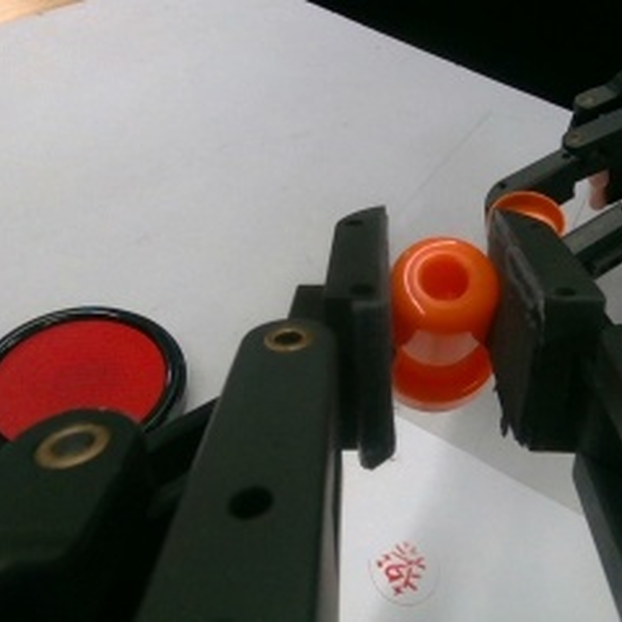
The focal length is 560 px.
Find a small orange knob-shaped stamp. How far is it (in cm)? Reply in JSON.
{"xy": [441, 273], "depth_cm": 10.2}
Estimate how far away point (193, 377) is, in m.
0.216
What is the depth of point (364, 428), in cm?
8.5
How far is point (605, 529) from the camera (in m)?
0.074
